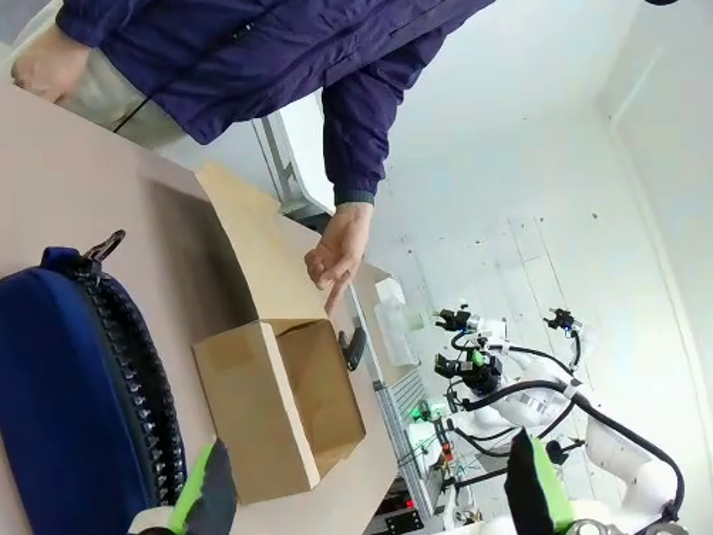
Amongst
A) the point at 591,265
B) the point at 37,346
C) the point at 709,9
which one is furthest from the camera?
the point at 591,265

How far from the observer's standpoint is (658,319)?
3231mm

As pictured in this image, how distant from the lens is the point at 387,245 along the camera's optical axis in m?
3.701

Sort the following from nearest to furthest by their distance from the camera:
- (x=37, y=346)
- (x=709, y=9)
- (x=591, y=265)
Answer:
(x=37, y=346) → (x=709, y=9) → (x=591, y=265)

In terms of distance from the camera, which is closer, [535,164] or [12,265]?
[12,265]

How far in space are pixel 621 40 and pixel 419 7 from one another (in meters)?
2.565

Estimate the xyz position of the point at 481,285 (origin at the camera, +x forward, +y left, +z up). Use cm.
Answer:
(353.2, -87.4, -12.0)

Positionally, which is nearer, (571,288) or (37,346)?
(37,346)

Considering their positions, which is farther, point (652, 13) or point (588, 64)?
point (588, 64)

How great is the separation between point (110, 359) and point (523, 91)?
3.176 metres

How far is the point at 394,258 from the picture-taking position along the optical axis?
145.12 inches

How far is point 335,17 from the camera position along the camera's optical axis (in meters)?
0.596

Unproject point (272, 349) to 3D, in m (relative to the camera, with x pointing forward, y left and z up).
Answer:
(0.512, 0.085, -0.082)

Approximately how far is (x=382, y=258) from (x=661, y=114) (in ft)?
7.010

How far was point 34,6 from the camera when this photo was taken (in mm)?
1436

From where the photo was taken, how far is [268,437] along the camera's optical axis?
0.498 metres

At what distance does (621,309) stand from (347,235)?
3.188m

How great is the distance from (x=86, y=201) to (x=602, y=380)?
3.567 m

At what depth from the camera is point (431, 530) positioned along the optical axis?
2.069 meters

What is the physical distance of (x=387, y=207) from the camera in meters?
3.710

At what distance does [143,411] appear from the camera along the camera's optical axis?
27.6 centimetres

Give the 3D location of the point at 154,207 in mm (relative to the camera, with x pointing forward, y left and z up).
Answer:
(555, 229, 71)

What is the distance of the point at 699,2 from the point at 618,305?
2.150 metres
